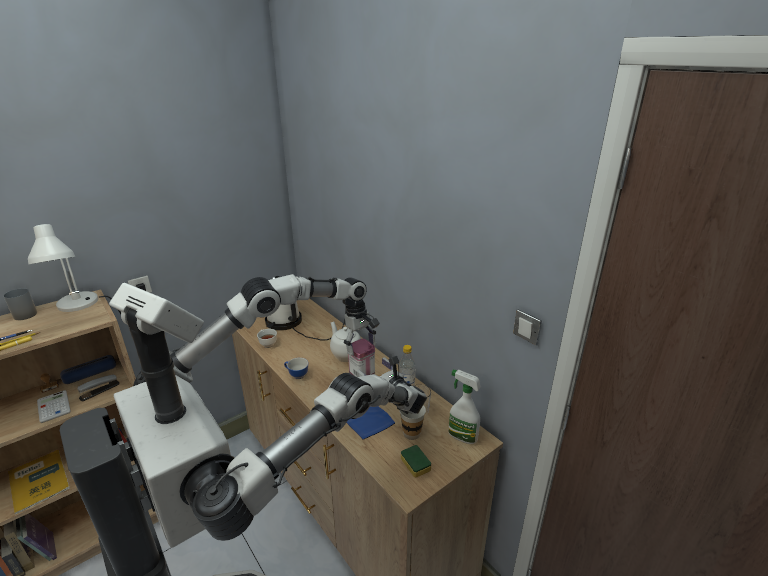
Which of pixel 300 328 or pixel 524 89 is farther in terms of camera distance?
pixel 300 328

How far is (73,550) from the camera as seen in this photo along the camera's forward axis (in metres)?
2.02

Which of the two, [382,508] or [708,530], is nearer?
[708,530]

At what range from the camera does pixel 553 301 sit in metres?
1.28

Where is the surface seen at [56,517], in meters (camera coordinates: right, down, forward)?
(-1.534, 1.075, 2.164)

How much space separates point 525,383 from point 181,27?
1861 millimetres

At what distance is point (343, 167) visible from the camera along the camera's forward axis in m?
1.91

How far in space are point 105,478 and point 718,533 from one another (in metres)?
1.40

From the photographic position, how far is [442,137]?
1.43m

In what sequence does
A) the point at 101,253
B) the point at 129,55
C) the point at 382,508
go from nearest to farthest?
the point at 382,508
the point at 129,55
the point at 101,253

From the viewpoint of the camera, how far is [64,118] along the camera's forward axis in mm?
1702

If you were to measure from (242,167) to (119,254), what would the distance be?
26.11 inches

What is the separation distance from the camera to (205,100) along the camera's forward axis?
77.85 inches

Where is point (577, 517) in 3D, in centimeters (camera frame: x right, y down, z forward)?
(61.5, 73.0, 146.9)

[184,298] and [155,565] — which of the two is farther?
[184,298]

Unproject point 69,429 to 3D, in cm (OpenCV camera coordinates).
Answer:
(-68.6, 30.9, 100.8)

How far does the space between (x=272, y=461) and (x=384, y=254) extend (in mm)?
1025

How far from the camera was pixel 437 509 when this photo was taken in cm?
148.9

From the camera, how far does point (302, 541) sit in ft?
7.04

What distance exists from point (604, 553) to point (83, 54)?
2.44 metres

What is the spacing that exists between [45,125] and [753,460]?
2349 millimetres

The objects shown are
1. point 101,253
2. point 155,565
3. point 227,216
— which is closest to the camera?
point 155,565

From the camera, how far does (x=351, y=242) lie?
6.669 feet
